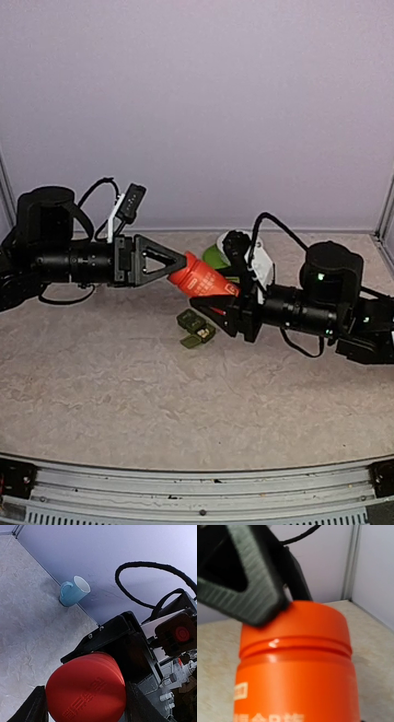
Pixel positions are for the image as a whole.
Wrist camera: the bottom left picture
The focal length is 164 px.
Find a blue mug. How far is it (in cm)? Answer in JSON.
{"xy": [73, 591], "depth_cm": 58.9}
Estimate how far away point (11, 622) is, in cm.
43.3
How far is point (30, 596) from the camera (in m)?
0.546
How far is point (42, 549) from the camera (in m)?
0.761
